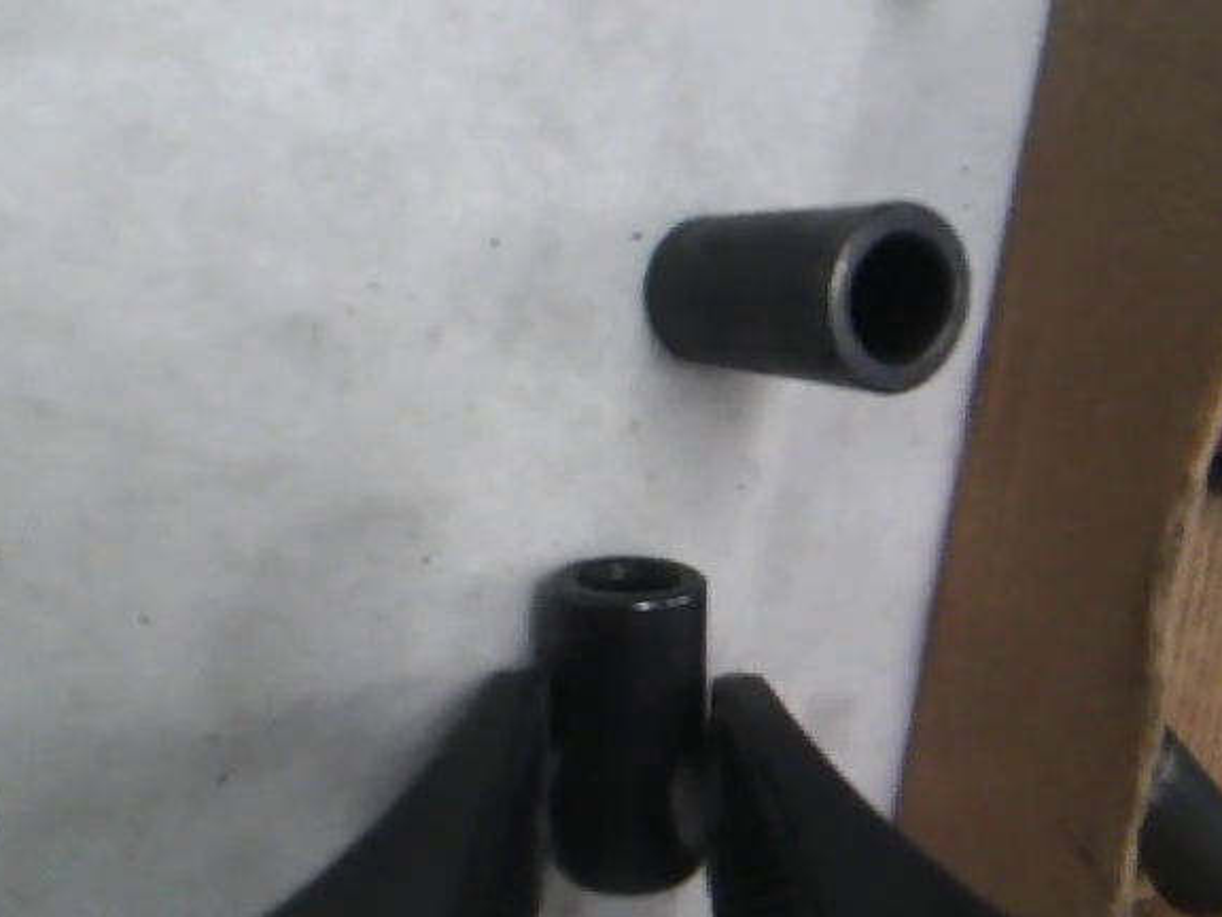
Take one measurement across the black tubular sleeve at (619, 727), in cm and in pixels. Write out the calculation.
True size ≈ 3.6 cm
Edge pixels: (619, 557), (619, 894)
Size in pixels = 894 − 557 = 337 px
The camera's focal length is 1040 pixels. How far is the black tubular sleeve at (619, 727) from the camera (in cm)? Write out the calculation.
Depth = focal length × true size ÷ size in pixels = 1040 × 3.6 ÷ 337 = 11.1 cm
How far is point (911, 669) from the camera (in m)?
0.15
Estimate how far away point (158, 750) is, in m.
0.10
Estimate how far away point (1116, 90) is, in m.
0.13
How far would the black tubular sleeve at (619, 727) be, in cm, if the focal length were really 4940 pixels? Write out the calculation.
Depth = focal length × true size ÷ size in pixels = 4940 × 3.6 ÷ 337 = 52.8 cm
